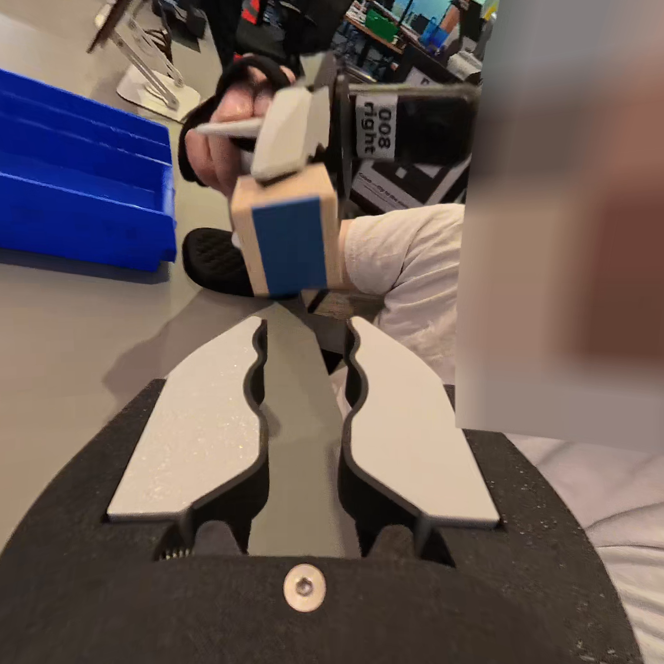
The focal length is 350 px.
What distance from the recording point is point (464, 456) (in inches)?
2.98

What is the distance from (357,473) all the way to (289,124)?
0.139 metres

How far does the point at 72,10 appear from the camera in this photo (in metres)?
0.896

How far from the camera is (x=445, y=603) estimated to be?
48 mm

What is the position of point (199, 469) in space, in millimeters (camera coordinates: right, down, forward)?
(-27, 28, 67)

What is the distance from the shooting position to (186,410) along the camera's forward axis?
8.1 centimetres

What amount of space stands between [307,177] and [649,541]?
329 millimetres

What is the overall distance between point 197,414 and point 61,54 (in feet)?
3.478

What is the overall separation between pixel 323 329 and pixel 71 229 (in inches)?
17.62

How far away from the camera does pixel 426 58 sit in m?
0.680

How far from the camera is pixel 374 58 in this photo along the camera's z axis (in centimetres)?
474.8

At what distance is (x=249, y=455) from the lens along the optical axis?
0.234ft

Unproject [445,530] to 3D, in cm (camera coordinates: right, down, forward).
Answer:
(2.0, 3.5, 6.2)

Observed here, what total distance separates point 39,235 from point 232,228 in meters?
0.285

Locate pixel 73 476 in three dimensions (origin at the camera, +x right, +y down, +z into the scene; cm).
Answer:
(-5.0, 2.8, 6.4)

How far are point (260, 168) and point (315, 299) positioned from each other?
1.862 feet

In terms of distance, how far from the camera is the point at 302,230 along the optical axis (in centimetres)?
13.4

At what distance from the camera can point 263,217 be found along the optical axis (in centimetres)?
13.0
